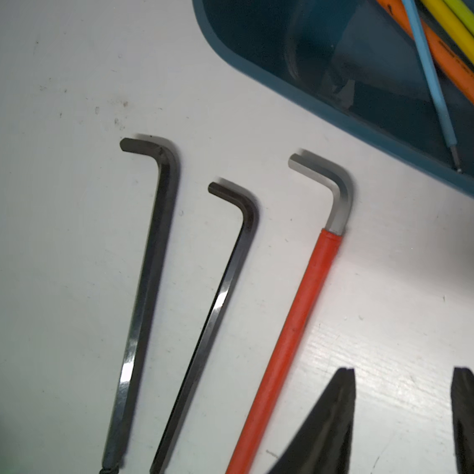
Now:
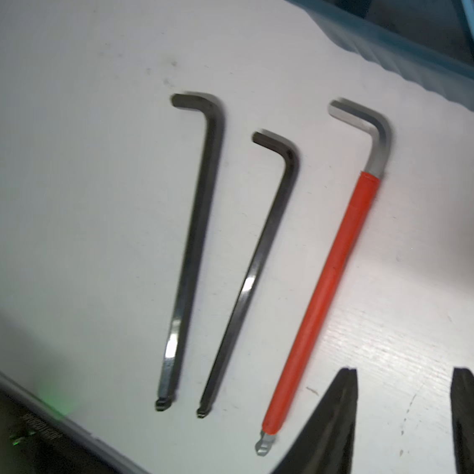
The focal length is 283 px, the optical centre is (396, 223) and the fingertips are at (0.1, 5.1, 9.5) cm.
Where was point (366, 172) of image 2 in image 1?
[327, 230]
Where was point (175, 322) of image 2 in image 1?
[126, 364]
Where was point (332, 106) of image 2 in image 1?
[292, 160]
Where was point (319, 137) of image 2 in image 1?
[279, 188]
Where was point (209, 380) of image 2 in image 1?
[160, 445]
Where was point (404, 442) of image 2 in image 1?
out of view
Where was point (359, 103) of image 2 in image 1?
[320, 155]
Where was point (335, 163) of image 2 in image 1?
[296, 216]
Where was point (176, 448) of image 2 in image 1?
out of view
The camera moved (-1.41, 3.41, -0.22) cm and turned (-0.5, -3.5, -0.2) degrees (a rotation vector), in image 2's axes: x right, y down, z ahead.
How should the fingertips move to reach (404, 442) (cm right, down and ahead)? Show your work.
Match in image 1: out of view, so can't triangulate
Depth ≈ 18.6 cm
Right of the camera ≈ 0.5 cm
Down from the camera ≈ 13.5 cm
From the fingertips = (right, down, depth) − fingertips = (0.5, 13.5, 18.6) − (0.1, 5.1, 9.5) = (0.4, 8.4, 9.1) cm
Is that point where the fingertips would close? no
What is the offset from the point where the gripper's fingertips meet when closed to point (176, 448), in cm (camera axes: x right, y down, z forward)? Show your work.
Match in image 1: out of view, so can't triangulate
Depth ≈ 22.6 cm
Right of the camera ≈ -17.6 cm
Down from the camera ≈ 16.9 cm
From the fingertips = (right, down, depth) − fingertips = (-17.6, 16.9, 22.6) − (0.1, 5.1, 9.5) = (-17.7, 11.8, 13.1) cm
Is that point where the fingertips would close? no
